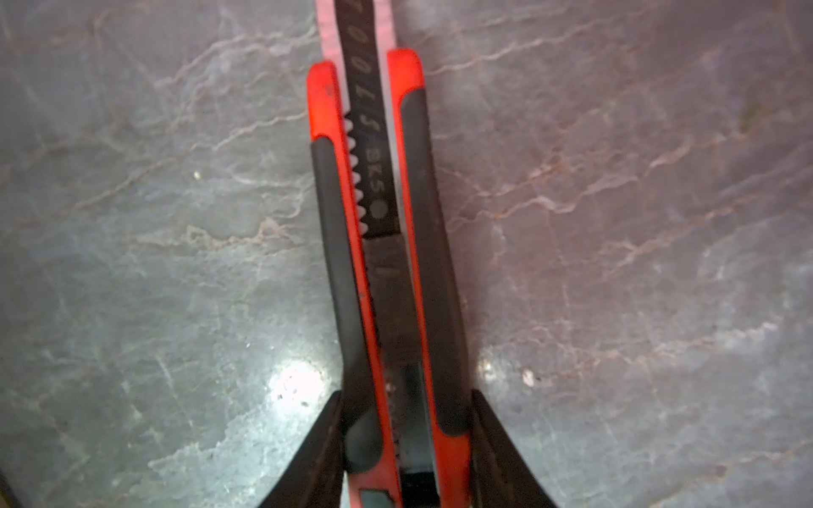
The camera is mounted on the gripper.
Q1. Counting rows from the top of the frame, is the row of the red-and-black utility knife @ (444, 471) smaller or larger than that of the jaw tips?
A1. larger

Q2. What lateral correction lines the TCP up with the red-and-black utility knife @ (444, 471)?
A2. 1.2 centimetres right

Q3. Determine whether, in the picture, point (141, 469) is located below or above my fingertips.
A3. below

